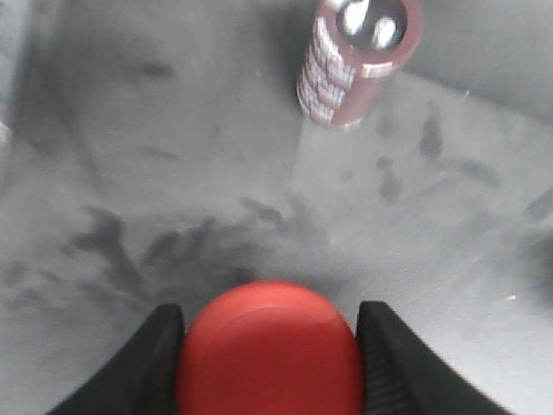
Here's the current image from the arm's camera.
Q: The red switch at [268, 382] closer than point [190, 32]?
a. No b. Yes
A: b
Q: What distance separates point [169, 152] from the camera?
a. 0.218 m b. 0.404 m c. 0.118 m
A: a
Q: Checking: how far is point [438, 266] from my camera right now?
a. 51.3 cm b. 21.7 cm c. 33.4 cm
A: b
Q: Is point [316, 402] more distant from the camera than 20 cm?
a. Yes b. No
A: b
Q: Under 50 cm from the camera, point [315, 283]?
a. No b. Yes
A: b
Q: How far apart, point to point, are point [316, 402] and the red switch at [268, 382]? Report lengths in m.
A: 0.014 m.
